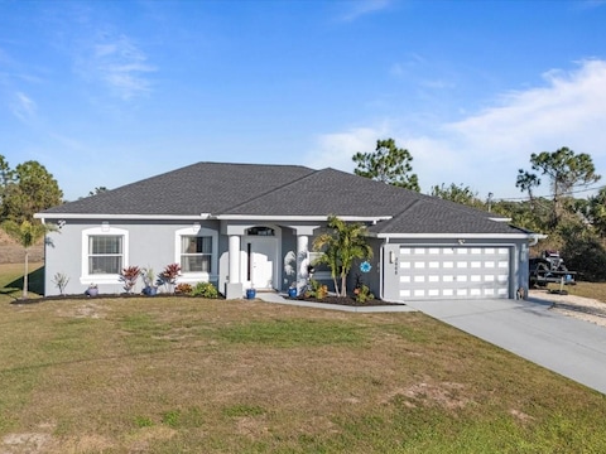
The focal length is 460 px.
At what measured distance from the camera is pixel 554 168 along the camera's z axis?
45.0m

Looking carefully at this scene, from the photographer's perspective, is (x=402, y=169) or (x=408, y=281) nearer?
(x=408, y=281)

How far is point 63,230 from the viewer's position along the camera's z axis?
53.8 feet

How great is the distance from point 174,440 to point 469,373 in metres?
5.70

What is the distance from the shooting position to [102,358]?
930 cm

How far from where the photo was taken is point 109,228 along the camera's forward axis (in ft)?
55.3

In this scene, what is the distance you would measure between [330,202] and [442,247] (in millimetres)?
4696

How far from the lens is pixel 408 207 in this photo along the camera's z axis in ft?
61.7

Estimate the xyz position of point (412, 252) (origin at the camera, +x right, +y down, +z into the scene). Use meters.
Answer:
(3.91, 0.93, 16.65)

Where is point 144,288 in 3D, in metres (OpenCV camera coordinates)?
(-5.94, 2.29, 17.12)

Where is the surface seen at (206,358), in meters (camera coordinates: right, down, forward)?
(-2.00, 2.72, 9.47)

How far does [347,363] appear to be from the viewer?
368 inches

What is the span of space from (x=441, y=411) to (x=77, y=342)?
8.07 m

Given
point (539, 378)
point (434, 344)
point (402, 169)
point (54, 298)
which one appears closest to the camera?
point (539, 378)

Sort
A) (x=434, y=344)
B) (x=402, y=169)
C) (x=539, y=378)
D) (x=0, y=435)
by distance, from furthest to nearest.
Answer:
1. (x=402, y=169)
2. (x=434, y=344)
3. (x=539, y=378)
4. (x=0, y=435)

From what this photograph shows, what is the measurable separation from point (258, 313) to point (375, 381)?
6.49m

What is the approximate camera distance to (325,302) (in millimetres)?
16102

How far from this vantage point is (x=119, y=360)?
30.4 ft

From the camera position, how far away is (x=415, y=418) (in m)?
6.89

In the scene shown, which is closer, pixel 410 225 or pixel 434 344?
pixel 434 344

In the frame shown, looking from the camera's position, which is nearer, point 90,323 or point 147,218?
point 90,323

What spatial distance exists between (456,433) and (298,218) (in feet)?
37.2

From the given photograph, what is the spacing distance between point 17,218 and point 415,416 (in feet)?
176
